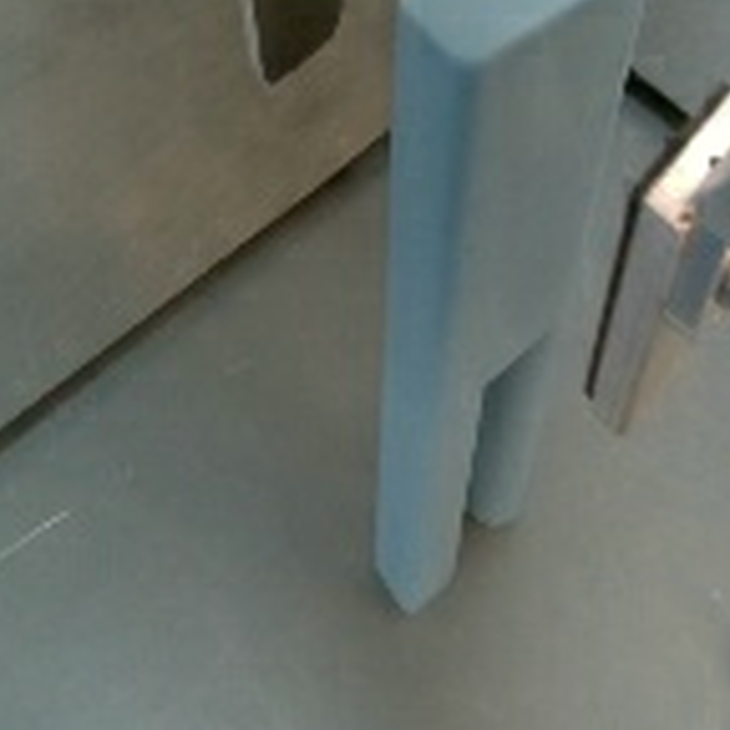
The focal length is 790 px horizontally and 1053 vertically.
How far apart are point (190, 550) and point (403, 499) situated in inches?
3.06

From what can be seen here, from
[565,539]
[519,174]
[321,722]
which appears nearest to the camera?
[519,174]

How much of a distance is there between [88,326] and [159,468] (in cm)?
4.4

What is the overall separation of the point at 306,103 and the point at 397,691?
0.554ft

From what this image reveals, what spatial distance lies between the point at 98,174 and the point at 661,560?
0.679ft

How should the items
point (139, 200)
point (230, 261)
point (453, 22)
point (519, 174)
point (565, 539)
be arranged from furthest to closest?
1. point (230, 261)
2. point (139, 200)
3. point (565, 539)
4. point (519, 174)
5. point (453, 22)

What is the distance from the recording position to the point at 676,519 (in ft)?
0.831

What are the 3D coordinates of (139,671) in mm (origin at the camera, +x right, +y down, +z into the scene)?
(-64, 66, 230)

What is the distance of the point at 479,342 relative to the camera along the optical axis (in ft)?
0.554

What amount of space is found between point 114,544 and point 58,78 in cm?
11.5

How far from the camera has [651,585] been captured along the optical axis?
243mm

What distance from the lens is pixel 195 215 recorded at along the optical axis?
0.938 ft

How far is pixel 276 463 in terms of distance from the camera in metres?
0.262

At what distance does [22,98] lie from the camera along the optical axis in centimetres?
25.5

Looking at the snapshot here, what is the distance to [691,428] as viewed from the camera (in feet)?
0.883

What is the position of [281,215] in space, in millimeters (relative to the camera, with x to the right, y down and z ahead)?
(-32, -43, 303)

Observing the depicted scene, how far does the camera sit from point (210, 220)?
28.9 centimetres

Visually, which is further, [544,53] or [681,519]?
[681,519]

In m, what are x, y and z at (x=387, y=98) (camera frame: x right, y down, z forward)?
(0.010, -0.083, 0.325)

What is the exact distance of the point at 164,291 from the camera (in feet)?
0.924

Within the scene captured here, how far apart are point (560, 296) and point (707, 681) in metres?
0.107

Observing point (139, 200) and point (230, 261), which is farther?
point (230, 261)

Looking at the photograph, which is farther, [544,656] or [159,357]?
[159,357]
